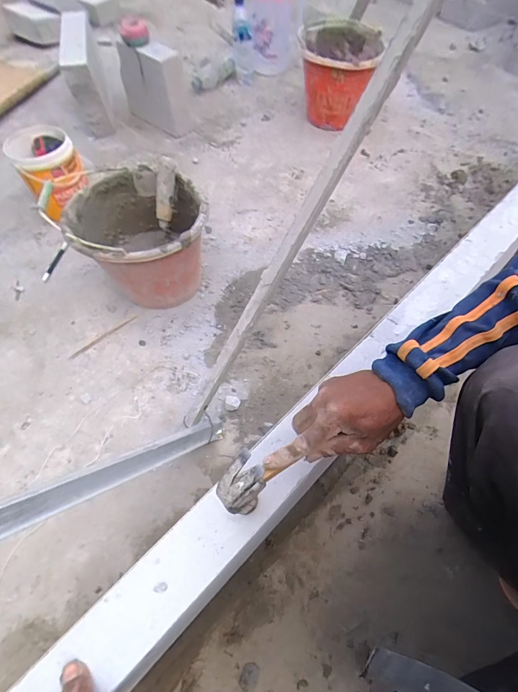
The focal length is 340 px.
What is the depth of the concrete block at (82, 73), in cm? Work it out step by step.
Edges: (66, 11), (100, 137)
Actual span: about 42.6 cm
Span in pixels = sqrt((100 - 66)^2 + (137 - 11)^2) = 131 px
Distance = focal length * actual span / span in pixels = 340 * 42.6 / 131 = 110.6 cm
